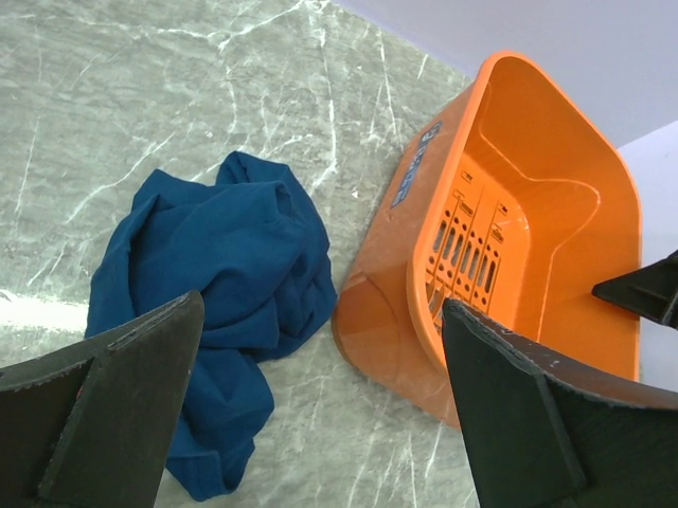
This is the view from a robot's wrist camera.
Pixel <334, 460> lies at roughly 40 cm from the camera.
The t-shirt located at <213, 275> lies at roughly 27 cm from the camera.
Pixel <522, 402> lies at roughly 8 cm from the camera.
Pixel <120, 441> lies at roughly 9 cm from the camera.
Pixel <626, 98> lies at roughly 73 cm from the camera.
